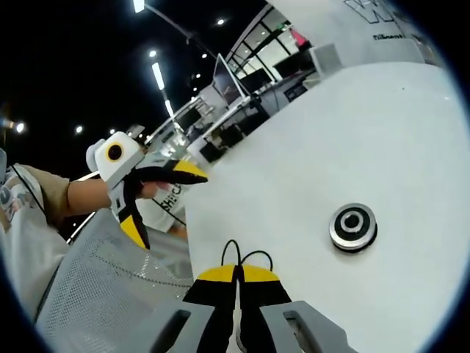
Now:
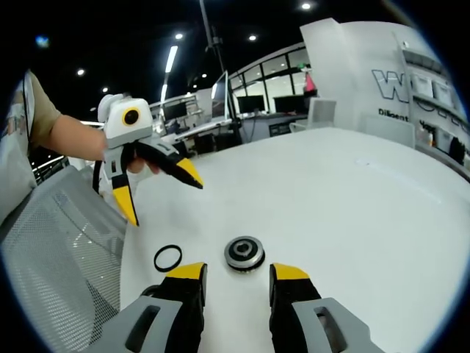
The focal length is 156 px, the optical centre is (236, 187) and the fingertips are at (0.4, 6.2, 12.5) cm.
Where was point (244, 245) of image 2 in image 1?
[352, 218]
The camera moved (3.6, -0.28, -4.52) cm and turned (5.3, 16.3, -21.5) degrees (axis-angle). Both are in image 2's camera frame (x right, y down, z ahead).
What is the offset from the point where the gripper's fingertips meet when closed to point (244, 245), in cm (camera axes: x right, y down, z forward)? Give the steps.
In image 1: (352, 218)
Lens distortion: too large to triangulate
Estimated depth ≈ 15.9 cm
Right of the camera ≈ 0.8 cm
Down from the camera ≈ 6.3 cm
From the fingertips = (right, down, depth) - fingertips = (0.8, 6.3, 15.9) - (0.4, 6.2, 12.5) = (0.4, 0.1, 3.4) cm
If I closed now, would that point be between the fingertips? no
